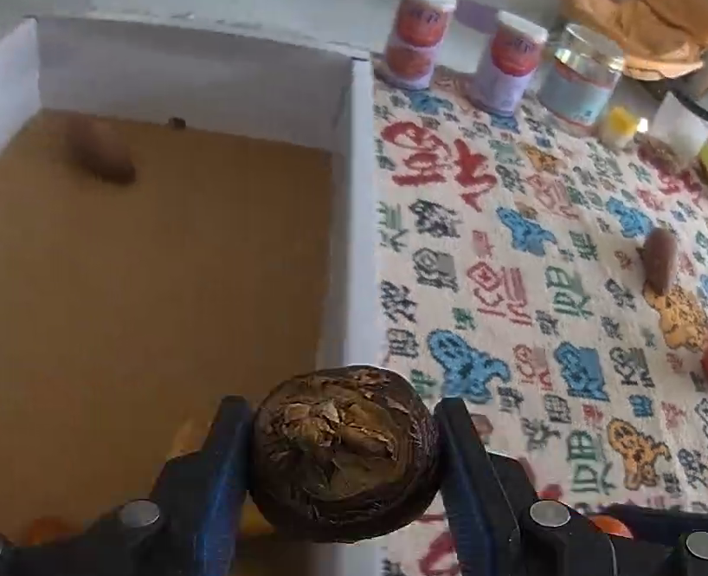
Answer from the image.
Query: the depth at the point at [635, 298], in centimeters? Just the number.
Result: 45.4
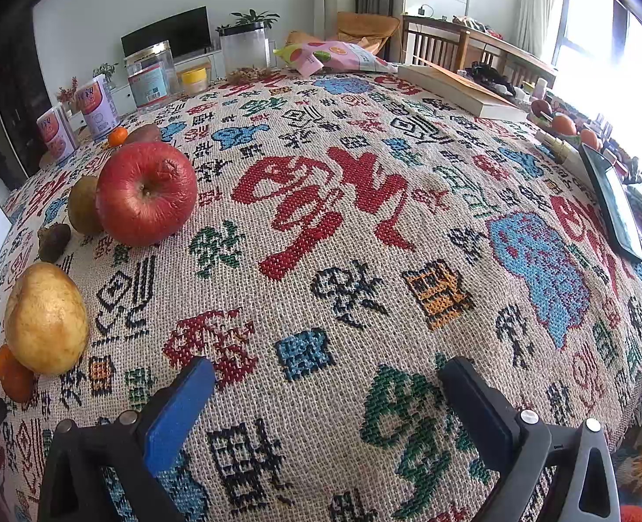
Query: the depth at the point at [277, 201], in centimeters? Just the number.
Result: 17.2
